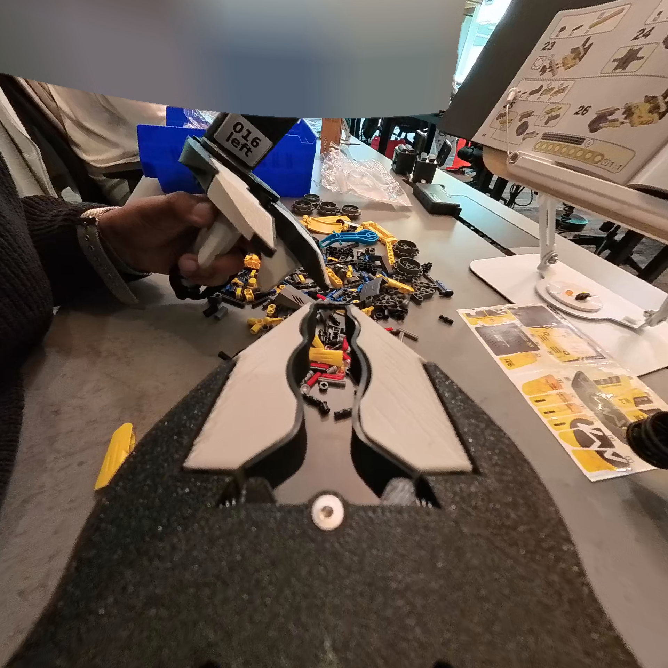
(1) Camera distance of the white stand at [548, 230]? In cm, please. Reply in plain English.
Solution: Seen from the camera, the white stand at [548, 230] lies at a depth of 36.2 cm.
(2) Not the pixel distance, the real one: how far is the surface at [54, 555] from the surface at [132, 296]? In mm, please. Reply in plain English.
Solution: As the crow flies, the surface at [54, 555] to the surface at [132, 296] is 214 mm.
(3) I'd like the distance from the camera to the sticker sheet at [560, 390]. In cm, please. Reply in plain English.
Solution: The estimated depth of the sticker sheet at [560, 390] from the camera is 25.2 cm.
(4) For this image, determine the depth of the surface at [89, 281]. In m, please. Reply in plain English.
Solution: The surface at [89, 281] lies at roughly 0.286 m from the camera.
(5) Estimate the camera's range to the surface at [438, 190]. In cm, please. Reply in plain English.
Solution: The surface at [438, 190] lies at roughly 60.3 cm from the camera.
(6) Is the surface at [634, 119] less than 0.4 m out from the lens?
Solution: Yes.
